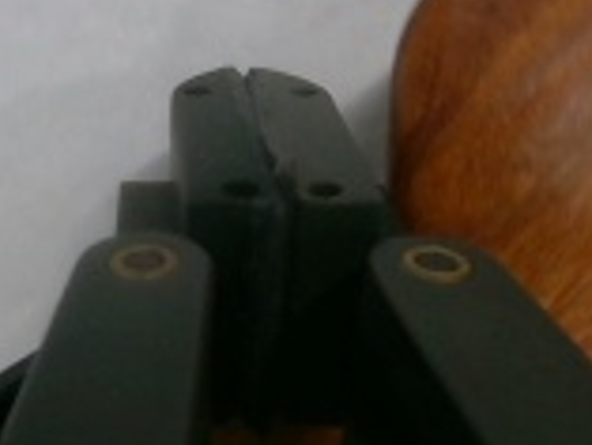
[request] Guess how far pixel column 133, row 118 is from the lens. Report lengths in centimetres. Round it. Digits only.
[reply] 11
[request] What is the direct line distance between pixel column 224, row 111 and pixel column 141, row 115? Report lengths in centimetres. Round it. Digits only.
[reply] 2
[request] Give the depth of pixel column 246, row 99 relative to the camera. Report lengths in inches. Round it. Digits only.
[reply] 4
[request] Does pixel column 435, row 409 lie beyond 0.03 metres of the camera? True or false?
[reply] true
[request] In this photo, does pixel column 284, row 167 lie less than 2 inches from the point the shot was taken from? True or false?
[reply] false
